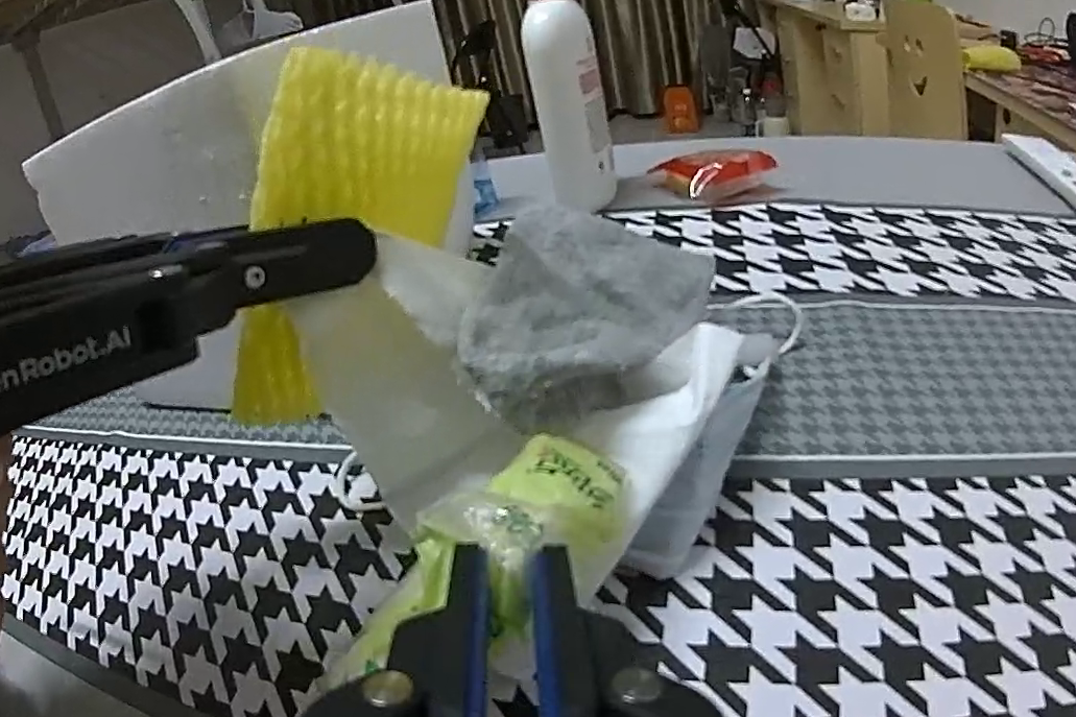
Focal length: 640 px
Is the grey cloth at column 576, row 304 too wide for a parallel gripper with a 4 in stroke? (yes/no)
no
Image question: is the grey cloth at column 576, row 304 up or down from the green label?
up
